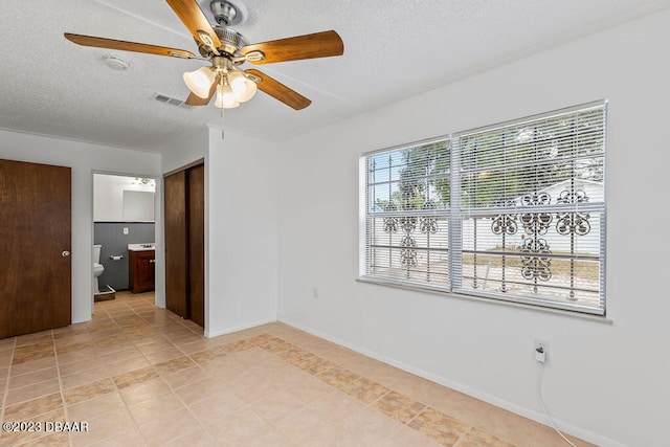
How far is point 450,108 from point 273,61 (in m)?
1.55

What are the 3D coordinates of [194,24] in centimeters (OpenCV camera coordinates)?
(-57, -81, 128)

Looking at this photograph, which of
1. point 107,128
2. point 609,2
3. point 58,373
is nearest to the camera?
point 609,2

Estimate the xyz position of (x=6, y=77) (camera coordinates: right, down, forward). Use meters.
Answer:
(-2.47, -1.09, 2.37)

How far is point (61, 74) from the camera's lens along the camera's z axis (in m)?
2.33

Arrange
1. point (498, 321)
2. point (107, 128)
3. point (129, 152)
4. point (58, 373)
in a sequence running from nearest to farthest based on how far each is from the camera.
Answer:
point (498, 321) < point (58, 373) < point (107, 128) < point (129, 152)

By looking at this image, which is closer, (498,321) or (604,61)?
(604,61)

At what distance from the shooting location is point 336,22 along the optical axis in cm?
175

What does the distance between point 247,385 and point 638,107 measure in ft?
10.3

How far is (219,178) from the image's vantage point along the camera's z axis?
3.64m

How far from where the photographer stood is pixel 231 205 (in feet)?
12.3

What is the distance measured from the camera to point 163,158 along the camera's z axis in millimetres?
4719

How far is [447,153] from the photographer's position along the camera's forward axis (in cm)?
258

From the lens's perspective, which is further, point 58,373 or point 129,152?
point 129,152

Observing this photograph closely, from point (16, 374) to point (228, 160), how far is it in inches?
106

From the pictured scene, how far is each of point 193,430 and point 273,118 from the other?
2759 mm

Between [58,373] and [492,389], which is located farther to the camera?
[58,373]

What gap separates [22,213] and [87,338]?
64.5 inches

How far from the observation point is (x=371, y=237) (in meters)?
3.21

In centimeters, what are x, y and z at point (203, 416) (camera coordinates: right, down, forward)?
(-88, 129, 211)

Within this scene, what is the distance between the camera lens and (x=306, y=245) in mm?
3814

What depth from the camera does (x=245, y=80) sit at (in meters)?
1.59

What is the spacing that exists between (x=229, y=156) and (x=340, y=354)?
254 centimetres
